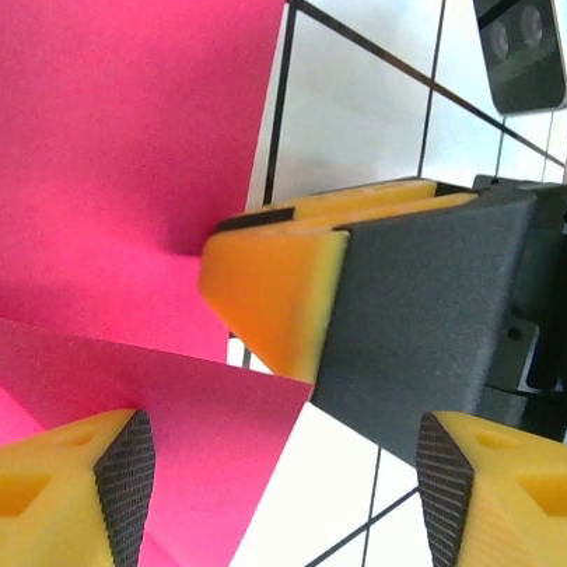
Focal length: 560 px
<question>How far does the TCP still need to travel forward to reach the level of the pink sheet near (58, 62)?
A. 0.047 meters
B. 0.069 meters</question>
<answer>A</answer>
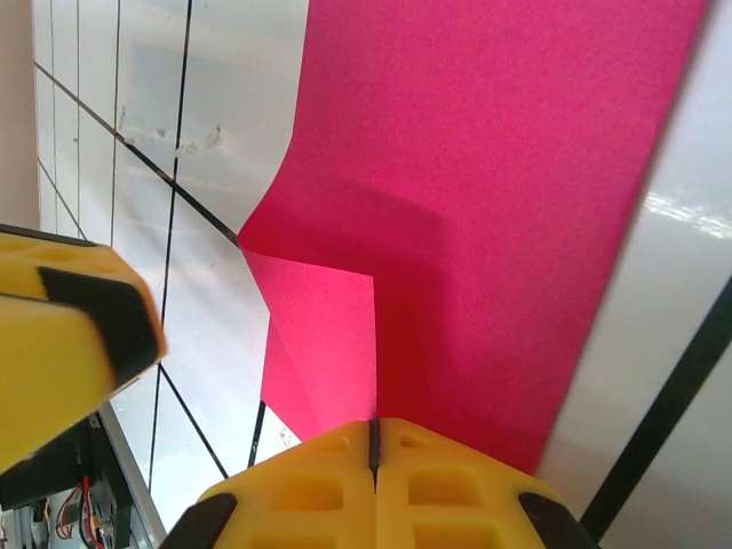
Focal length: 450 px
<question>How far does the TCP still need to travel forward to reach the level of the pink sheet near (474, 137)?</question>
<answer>0.022 meters</answer>
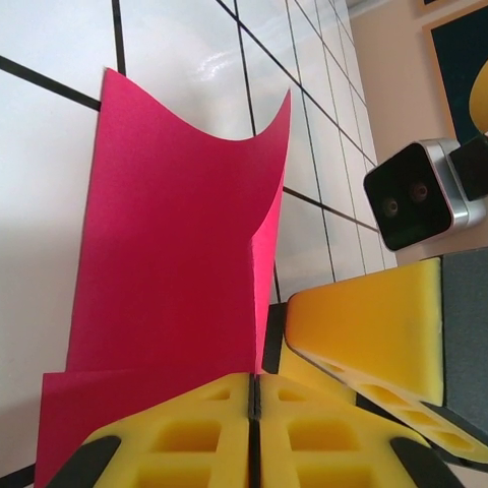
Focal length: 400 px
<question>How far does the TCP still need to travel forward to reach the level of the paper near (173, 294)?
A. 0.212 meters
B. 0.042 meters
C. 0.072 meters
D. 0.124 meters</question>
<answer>B</answer>
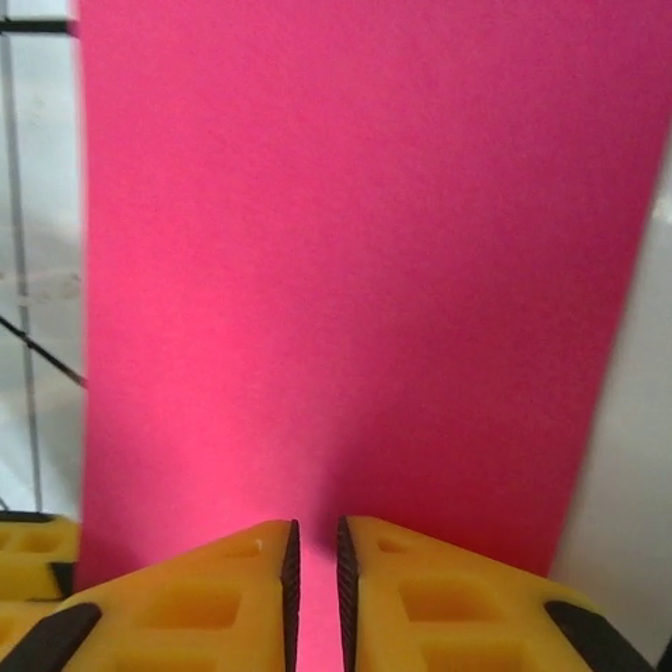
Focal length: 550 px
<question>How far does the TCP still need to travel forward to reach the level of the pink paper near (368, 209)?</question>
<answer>0.016 meters</answer>
